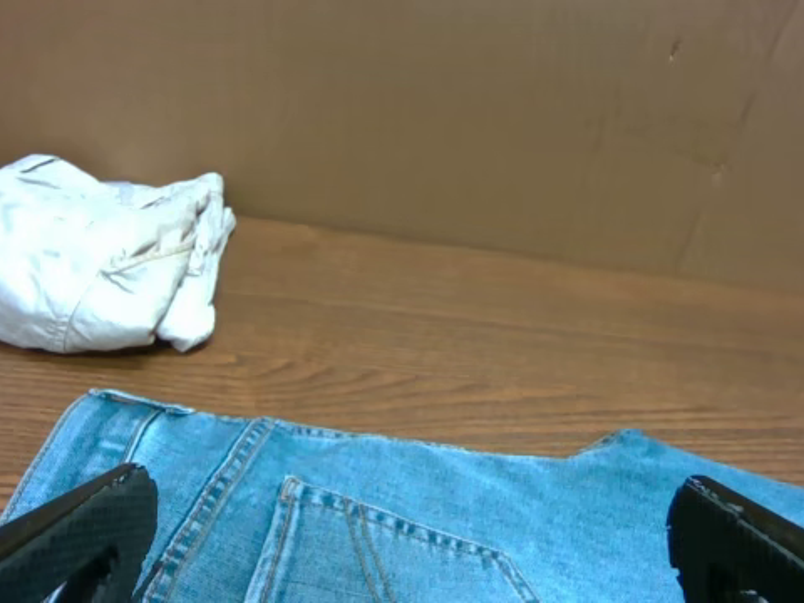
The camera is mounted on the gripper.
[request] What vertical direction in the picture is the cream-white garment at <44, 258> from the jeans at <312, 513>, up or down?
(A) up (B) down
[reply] A
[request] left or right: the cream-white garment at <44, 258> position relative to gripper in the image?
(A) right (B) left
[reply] B
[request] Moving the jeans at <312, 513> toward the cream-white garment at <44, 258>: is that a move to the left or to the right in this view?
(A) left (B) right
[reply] A
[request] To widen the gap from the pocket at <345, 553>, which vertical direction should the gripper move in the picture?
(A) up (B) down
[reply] A
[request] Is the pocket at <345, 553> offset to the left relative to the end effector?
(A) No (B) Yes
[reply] B
